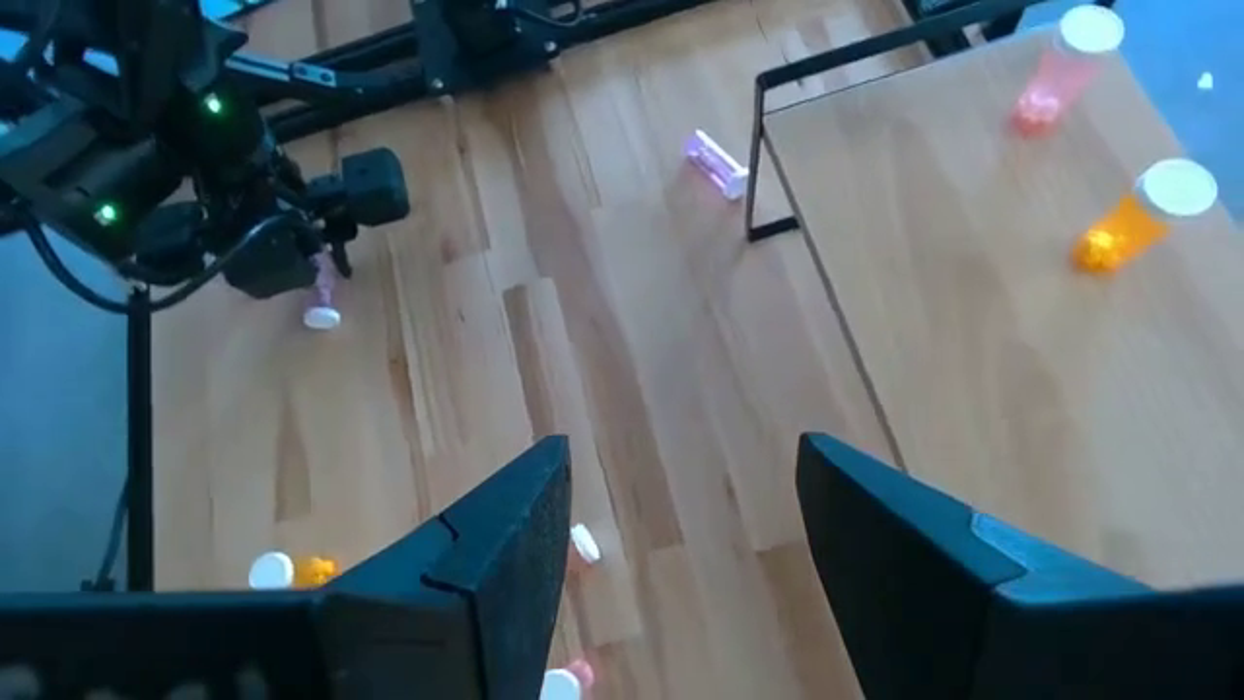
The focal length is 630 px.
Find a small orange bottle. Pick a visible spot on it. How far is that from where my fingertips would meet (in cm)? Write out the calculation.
Where the fingertips would meet: pixel (696, 458), depth ≈ 10.9 cm
Small orange bottle: pixel (1173, 195), depth ≈ 25.6 cm
Ahead = object depth - fingertip depth = 25.6 - 10.9 = 14.7 cm
Right of the fingertips ≈ 21.0 cm
Down from the fingertips ≈ -8.2 cm
Straight-line distance = √(ahead² + right² + down²) = √(14.7² + 21.0² + (-8.2)²) = 26.9 cm
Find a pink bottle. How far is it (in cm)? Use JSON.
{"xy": [1085, 47], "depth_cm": 28.3}
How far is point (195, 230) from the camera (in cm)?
36.5
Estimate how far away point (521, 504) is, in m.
0.076
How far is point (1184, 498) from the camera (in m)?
0.277
